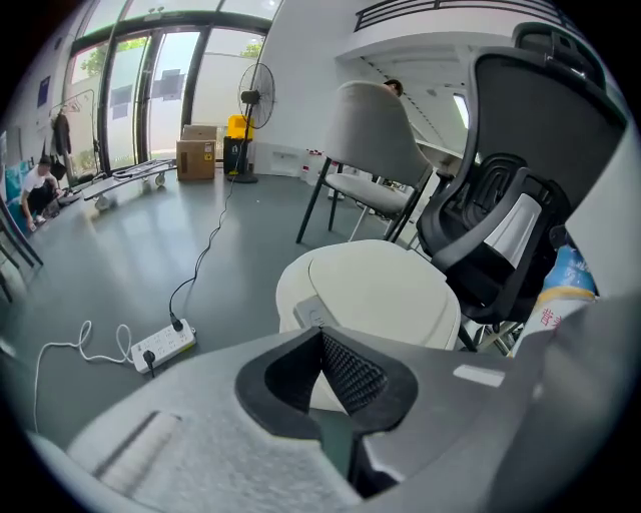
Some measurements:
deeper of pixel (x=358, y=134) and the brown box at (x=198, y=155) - the brown box at (x=198, y=155)
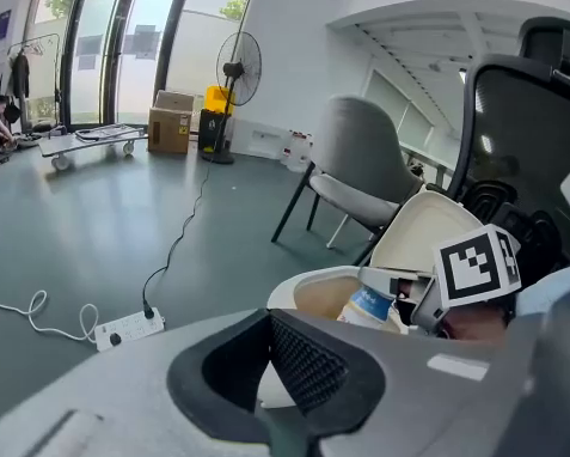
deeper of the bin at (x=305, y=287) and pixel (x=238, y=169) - pixel (x=238, y=169)
